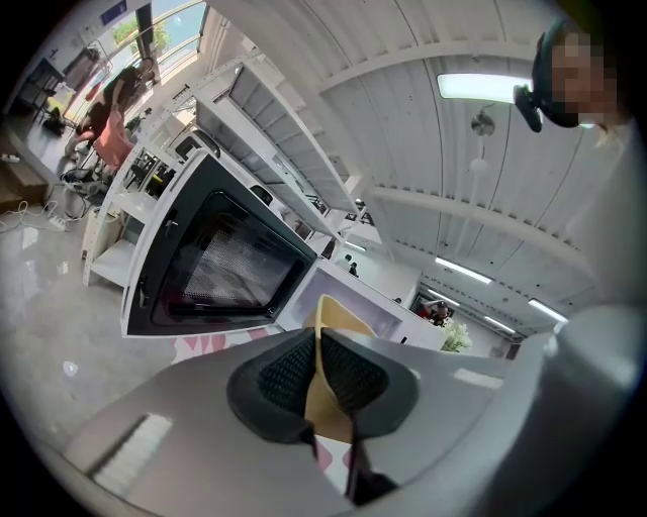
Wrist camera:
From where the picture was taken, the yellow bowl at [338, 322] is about 0.2 m away.
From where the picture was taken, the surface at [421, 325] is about 0.3 m away.
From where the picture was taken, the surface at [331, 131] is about 1.8 m away.
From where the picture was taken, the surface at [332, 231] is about 1.7 m away.
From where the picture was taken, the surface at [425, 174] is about 1.8 m away.
